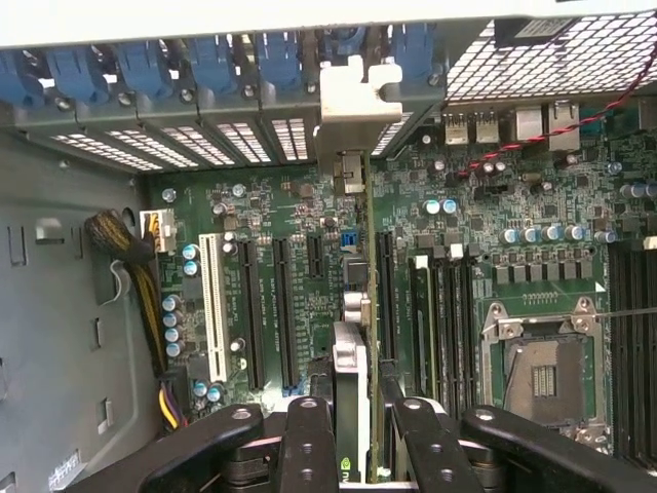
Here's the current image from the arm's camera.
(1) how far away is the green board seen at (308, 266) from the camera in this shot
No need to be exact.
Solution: approximately 0.24 metres
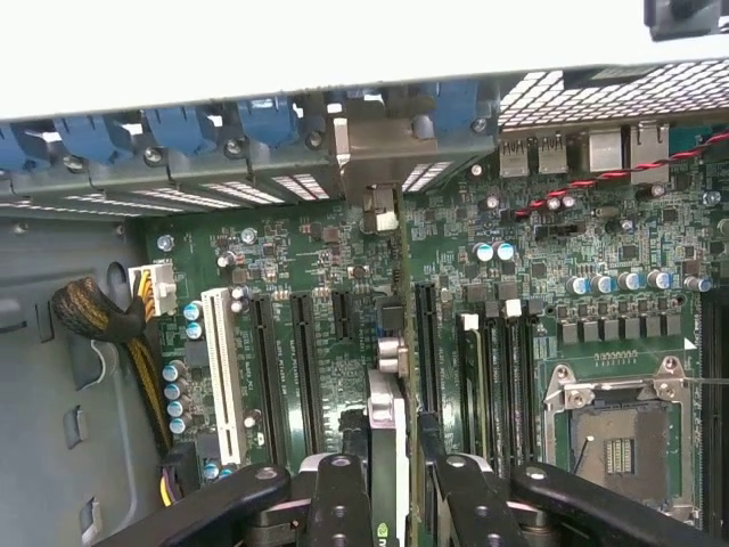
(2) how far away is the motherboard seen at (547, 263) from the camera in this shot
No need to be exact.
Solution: approximately 0.22 metres
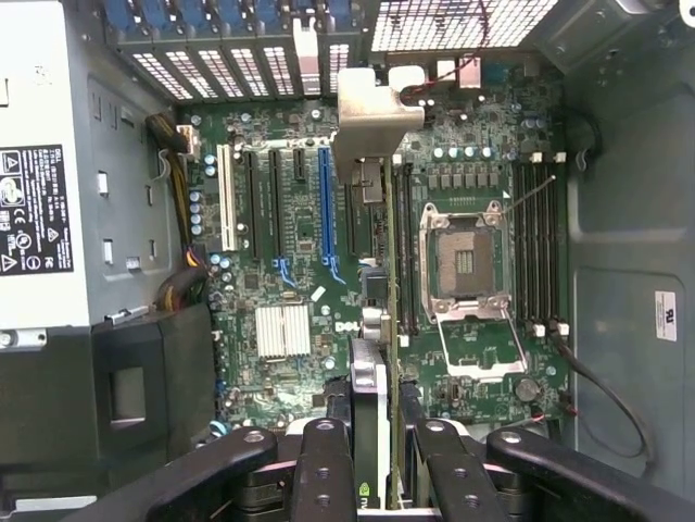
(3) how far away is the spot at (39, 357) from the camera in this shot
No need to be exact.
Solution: approximately 0.22 metres
